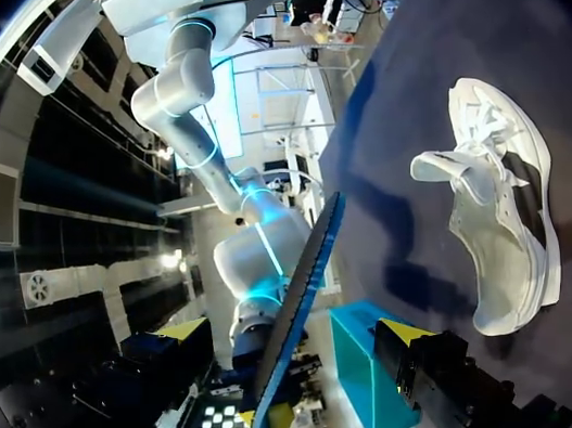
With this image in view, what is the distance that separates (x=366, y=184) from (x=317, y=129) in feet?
9.142

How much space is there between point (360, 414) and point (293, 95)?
3.806m

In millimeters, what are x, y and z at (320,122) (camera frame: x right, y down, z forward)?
(452, -1228, 2885)

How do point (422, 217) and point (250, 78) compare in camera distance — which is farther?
point (250, 78)

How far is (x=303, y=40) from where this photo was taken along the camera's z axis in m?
2.342

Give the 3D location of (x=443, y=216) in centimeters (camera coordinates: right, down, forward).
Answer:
(26.5, -0.3, 32.3)

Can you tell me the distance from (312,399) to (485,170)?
7.868 meters

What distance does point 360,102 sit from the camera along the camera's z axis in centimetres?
55.3

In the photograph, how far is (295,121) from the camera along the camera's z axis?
3.889 metres

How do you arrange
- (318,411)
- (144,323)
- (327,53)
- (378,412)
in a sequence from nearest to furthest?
(378,412) → (327,53) → (144,323) → (318,411)

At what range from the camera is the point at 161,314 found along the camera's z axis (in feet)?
16.856

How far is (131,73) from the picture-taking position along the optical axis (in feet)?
12.764

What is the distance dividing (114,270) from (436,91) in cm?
547.8

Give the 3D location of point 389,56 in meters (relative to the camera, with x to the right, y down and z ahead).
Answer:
(0.210, -0.340, 0.365)

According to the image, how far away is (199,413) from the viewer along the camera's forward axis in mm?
4827

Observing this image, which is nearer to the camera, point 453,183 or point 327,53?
point 453,183

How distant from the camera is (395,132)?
1.409 ft

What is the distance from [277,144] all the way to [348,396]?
13.404ft

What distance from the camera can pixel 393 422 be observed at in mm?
327

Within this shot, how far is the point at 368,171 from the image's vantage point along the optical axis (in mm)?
595

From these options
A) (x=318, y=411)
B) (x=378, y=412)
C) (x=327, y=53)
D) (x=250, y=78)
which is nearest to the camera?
(x=378, y=412)

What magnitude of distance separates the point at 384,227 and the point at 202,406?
8.162 meters

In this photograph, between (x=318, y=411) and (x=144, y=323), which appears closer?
(x=144, y=323)
